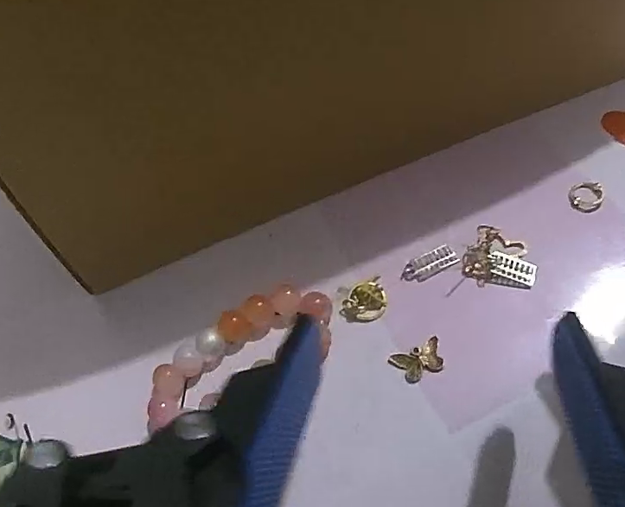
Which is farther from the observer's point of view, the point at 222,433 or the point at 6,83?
the point at 6,83

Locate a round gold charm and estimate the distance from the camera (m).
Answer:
(364, 302), 0.166 m

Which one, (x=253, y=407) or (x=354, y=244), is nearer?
(x=253, y=407)

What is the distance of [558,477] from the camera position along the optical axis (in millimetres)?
126

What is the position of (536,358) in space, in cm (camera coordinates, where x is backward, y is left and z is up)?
(-14.6, -6.5, -3.3)

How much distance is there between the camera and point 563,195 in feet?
0.578

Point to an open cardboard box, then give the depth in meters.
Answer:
(332, 60), 0.145 meters

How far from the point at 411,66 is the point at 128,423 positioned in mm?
145

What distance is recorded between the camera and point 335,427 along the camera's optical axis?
0.482ft

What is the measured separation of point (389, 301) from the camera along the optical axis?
0.167 meters

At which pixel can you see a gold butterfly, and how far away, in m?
(420, 358), 0.154 m

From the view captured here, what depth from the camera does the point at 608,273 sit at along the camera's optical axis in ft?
0.511

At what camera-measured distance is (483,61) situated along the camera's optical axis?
0.545 ft

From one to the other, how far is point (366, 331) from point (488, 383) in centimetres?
4.0

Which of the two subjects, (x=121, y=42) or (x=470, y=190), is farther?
(x=470, y=190)

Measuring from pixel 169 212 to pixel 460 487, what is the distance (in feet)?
0.395

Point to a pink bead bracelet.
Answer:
(228, 337)

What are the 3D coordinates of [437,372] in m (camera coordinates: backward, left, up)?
(-0.150, -0.036, -0.036)

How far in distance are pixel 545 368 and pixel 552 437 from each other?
0.022 metres

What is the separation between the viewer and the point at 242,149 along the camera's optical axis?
0.160 m

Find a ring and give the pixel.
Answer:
[584,196]

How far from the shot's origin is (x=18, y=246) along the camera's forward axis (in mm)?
207
